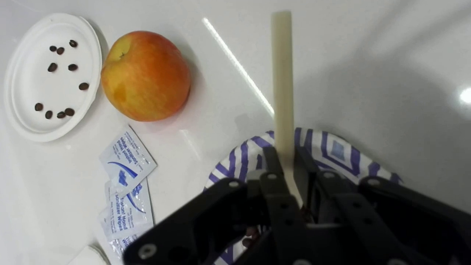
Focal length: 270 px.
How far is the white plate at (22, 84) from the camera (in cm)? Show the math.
Actual size ≈ 15.8 cm
Edges: (38, 141), (67, 14)
Size in pixels = √((67 - 38)² + (141 - 14)²) = 130 px
Depth = focal length × actual size / size in pixels = 270 × 15.8 / 130 = 32.8 cm
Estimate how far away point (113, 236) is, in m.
0.268
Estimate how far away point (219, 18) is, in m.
0.264
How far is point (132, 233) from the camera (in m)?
0.263
